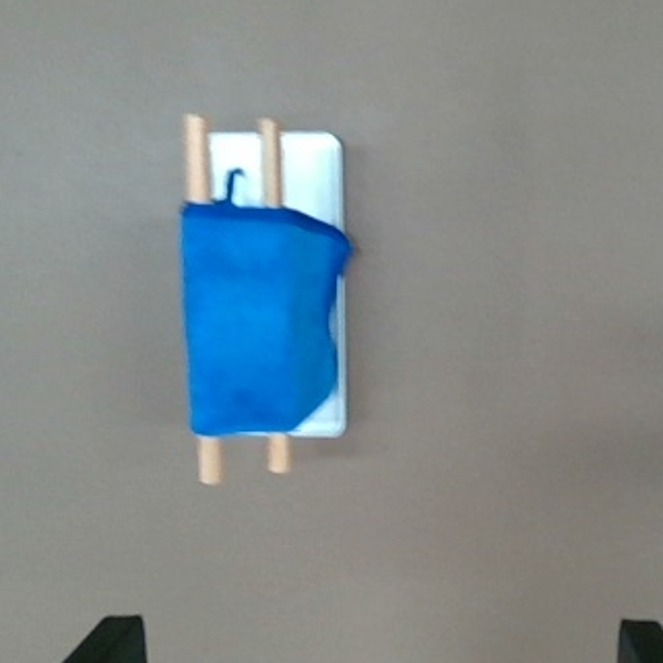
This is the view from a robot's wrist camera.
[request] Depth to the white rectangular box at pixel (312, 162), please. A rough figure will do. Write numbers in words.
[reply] Sixty-three centimetres
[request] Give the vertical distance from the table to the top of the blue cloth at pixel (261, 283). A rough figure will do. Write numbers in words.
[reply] Thirteen centimetres
